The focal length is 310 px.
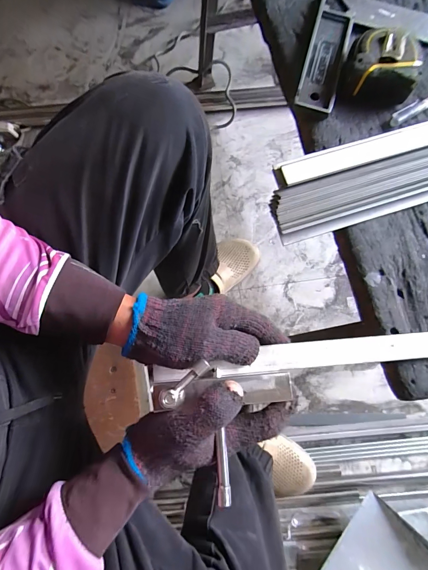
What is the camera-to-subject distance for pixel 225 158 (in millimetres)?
806

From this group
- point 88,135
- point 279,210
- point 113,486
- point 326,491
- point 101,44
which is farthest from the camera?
point 101,44

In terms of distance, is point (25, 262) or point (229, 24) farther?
point (229, 24)

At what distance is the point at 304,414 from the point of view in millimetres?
680

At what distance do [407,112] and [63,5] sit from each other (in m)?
1.07

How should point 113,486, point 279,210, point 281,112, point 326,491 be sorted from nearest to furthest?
1. point 113,486
2. point 279,210
3. point 326,491
4. point 281,112

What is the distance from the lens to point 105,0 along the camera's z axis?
2.981 ft

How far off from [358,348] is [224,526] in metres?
0.26

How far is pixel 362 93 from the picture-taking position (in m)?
0.36

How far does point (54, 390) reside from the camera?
333 mm

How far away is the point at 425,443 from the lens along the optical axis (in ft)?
2.18

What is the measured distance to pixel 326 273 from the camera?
0.74 meters

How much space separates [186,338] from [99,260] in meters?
0.14

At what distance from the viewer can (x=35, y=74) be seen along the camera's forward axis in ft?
2.84

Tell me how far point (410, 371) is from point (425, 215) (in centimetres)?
17.6

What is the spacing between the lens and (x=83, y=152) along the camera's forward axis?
0.973 feet

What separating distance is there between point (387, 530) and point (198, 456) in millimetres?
583

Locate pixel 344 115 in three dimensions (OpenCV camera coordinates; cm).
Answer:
(15.7, -20.4, 37.2)

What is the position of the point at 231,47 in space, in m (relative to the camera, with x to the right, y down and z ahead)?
(0.049, -0.663, 0.865)

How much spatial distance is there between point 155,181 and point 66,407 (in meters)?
0.26

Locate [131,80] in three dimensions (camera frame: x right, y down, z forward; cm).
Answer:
(-7.5, -18.6, 28.4)

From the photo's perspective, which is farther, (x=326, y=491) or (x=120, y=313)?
(x=326, y=491)

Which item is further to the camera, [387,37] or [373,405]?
[373,405]
